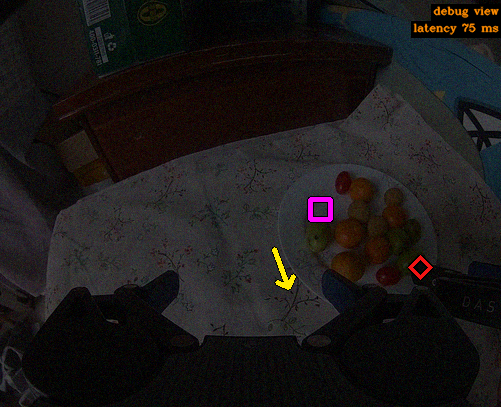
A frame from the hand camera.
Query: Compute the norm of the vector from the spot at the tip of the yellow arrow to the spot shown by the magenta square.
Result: 106 millimetres.
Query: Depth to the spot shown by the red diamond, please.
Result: 143 millimetres.
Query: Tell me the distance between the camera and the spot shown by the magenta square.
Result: 278 millimetres.
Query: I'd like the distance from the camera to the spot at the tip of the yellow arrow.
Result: 231 millimetres.
